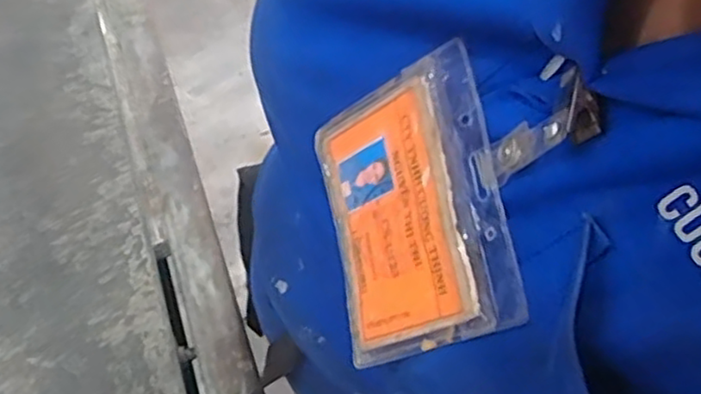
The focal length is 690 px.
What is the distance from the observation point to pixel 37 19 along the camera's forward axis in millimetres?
842

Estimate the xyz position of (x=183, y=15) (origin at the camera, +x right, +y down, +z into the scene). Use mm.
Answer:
(-491, -537, 2028)

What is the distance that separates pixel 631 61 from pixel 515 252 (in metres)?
0.067

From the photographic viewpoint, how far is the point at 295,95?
0.985 feet

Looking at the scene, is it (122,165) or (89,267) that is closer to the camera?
(89,267)

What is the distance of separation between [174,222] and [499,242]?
1.717 feet

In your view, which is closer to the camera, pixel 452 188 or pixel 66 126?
pixel 452 188

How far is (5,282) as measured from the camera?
642mm

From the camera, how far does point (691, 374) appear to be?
0.604 ft

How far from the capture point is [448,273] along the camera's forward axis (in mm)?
238

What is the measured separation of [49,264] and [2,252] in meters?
0.049

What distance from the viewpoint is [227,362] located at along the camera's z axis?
60.8 centimetres

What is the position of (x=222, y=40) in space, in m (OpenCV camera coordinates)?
(-0.336, -0.412, 1.805)

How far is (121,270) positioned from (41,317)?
0.262 feet

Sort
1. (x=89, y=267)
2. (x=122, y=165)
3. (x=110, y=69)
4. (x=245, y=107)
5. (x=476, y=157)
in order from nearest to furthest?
(x=476, y=157) → (x=89, y=267) → (x=122, y=165) → (x=110, y=69) → (x=245, y=107)

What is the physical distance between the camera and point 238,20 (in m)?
1.832

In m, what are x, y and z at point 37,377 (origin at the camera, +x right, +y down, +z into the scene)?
(-0.268, 0.154, 0.588)

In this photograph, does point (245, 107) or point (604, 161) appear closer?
point (604, 161)

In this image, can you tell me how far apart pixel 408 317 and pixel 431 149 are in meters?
0.061

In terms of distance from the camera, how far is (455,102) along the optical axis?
24.1 cm

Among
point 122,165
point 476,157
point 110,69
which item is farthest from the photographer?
point 110,69

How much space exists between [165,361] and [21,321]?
0.456ft

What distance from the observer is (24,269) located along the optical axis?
25.64 inches
